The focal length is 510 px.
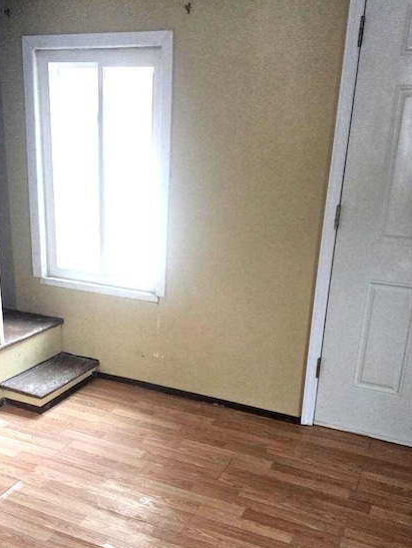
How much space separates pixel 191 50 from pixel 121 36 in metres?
0.40

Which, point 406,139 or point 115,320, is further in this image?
point 115,320

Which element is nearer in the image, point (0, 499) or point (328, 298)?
point (0, 499)

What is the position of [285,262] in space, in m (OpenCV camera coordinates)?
(0.41, -0.05, 2.73)

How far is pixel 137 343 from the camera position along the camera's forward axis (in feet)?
10.4

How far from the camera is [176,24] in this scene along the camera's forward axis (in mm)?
2734

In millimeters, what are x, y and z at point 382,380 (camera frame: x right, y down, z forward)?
(923, 562, 2697)

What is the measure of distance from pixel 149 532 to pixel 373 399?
4.62 ft

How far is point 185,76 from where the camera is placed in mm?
2768

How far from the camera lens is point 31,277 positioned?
335 centimetres

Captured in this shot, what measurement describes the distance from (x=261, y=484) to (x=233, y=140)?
1.70m

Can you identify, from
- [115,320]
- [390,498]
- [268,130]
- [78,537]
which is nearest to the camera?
[78,537]

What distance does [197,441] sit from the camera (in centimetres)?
263

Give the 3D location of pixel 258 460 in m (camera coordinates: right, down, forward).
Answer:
(0.26, 0.93, 2.49)

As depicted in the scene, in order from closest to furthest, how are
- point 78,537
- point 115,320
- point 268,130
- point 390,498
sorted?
point 78,537 < point 390,498 < point 268,130 < point 115,320

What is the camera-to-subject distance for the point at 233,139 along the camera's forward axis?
2.73 m

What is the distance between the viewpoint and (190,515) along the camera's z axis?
2.05m

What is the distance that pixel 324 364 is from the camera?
2776 millimetres

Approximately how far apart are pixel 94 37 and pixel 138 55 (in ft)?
0.85

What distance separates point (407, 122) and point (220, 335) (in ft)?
4.62

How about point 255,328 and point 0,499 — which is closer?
point 0,499

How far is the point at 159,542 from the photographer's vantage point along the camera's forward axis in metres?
1.88

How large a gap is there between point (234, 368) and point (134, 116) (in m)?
1.53
